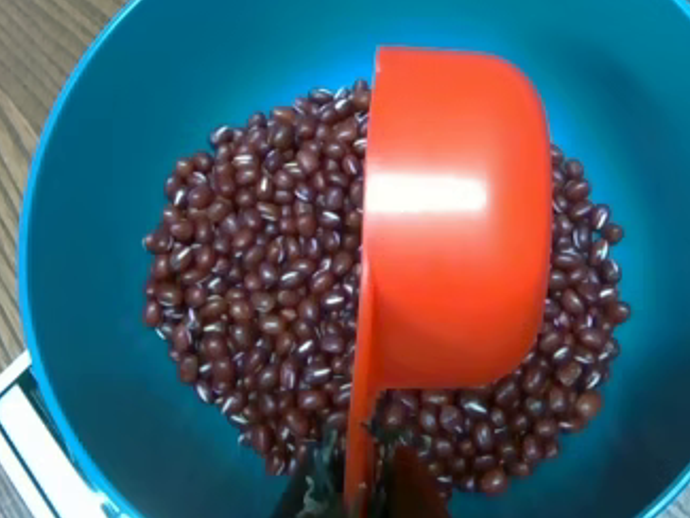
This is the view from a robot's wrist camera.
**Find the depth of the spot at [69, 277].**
It's roughly 16.9cm from the lens.

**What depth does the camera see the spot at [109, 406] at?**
16.1cm from the camera.

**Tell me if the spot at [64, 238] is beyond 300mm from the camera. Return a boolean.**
False

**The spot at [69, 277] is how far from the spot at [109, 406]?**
I get 3.3cm.

